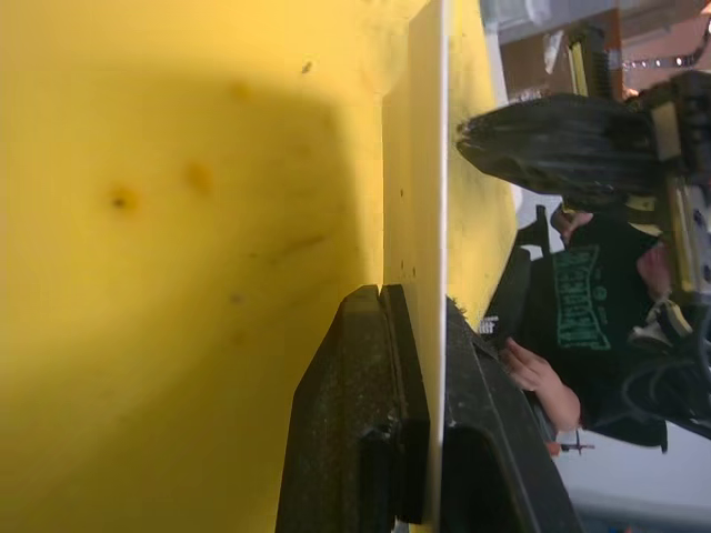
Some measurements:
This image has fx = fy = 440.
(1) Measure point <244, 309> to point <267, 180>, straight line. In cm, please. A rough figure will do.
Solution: Roughly 3 cm
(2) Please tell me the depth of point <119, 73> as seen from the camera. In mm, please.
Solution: Roughly 68 mm
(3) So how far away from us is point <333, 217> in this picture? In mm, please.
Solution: Roughly 120 mm
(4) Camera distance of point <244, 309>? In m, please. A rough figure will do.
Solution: Roughly 0.09 m
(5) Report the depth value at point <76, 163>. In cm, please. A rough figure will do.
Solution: Roughly 6 cm
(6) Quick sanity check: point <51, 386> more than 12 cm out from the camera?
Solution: No
